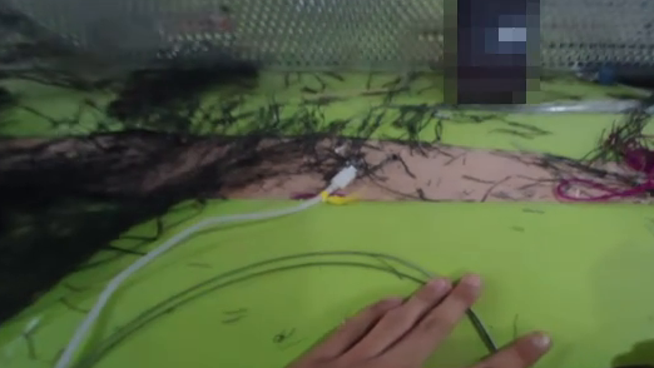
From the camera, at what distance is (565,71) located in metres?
0.43

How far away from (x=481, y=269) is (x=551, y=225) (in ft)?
0.23

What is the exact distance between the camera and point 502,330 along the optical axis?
21.8 cm

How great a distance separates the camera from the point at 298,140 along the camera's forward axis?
0.40m

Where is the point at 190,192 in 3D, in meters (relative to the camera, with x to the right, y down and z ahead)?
(-0.103, 0.009, 0.367)

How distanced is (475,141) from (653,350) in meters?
0.25

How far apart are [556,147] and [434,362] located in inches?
10.18

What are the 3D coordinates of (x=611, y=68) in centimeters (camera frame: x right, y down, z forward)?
(32.0, -17.9, 39.9)

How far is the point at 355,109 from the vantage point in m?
0.43

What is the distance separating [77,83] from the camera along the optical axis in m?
0.56

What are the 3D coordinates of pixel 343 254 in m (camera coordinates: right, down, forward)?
(0.012, 0.063, 0.282)

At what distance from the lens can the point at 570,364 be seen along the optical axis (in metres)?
0.19

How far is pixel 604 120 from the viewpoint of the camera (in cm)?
34.4

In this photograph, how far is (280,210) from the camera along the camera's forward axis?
331mm

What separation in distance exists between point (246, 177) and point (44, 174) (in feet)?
0.50

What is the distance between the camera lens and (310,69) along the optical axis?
512 millimetres
